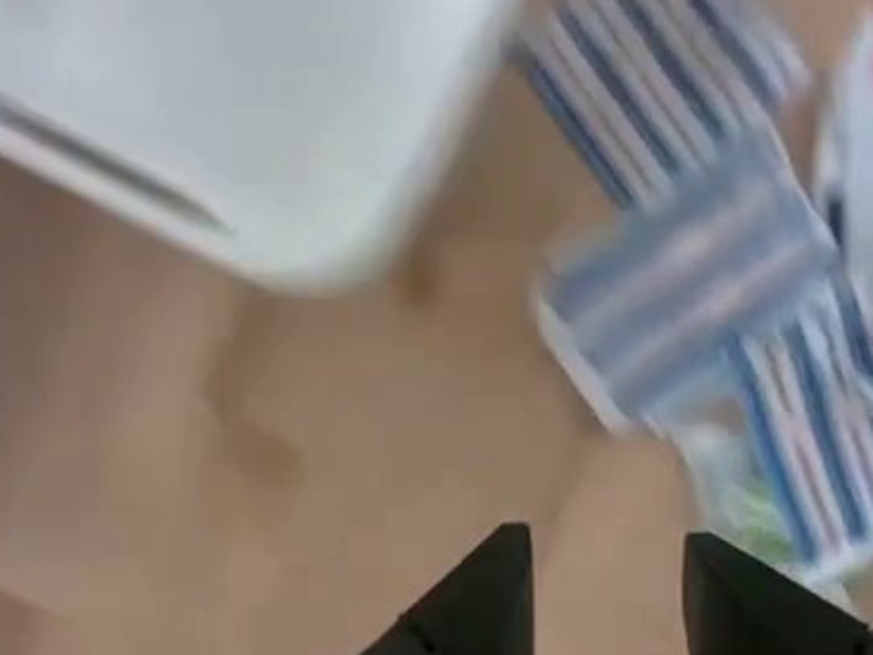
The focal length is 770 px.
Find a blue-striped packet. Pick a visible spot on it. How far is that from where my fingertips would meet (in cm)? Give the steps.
Where the fingertips would meet: pixel (615, 563), depth ≈ 11.0 cm
Blue-striped packet: pixel (710, 263), depth ≈ 23.0 cm
Forward = object depth − fingertip depth = 23.0 − 11.0 = 12.0 cm
Right of the fingertips ≈ 3.9 cm
Down from the fingertips ≈ -6.9 cm
Straight-line distance = √(forward² + right² + down²) = √(12.0² + 3.9² + (-6.9)²) = 14.4 cm
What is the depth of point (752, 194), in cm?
22.5
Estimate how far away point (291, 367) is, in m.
0.246
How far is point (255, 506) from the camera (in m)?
0.258
